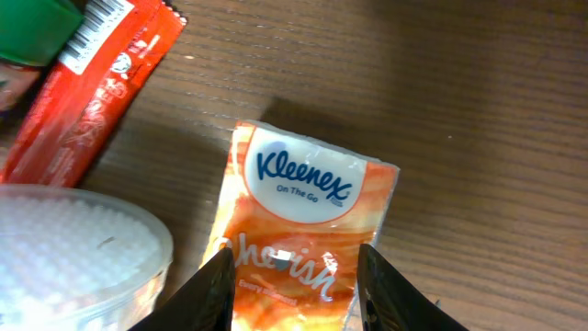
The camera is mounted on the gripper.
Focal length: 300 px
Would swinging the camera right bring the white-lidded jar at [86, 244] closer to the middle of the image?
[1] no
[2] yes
[1] no
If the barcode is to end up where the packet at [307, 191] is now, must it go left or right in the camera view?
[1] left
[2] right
[2] right
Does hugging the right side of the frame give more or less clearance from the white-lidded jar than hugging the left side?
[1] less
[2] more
[2] more
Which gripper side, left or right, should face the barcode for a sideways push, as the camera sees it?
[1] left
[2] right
[1] left
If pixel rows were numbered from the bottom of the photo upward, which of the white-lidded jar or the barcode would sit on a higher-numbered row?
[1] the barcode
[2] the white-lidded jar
[1] the barcode
